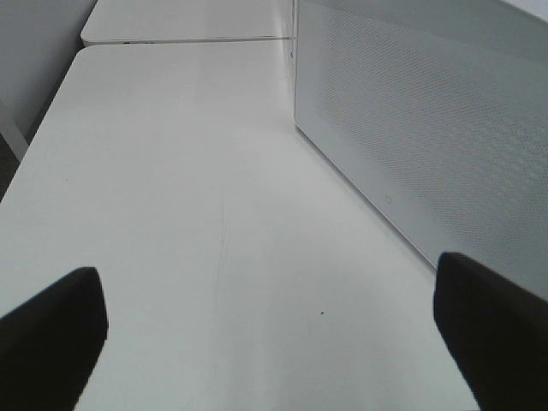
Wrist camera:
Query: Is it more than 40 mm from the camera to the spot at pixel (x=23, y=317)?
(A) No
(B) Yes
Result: B
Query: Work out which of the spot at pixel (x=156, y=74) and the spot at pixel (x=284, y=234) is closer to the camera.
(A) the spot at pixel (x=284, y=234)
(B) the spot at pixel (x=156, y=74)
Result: A
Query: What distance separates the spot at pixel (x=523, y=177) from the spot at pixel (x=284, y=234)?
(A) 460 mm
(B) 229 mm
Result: B
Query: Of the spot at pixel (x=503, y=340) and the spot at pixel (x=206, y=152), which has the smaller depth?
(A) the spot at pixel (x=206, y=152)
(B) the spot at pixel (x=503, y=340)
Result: B
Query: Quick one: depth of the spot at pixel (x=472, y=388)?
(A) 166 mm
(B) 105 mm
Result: B
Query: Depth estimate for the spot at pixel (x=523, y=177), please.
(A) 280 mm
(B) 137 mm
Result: A
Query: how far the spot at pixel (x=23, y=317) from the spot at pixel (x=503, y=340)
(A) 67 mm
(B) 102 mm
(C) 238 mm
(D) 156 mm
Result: B
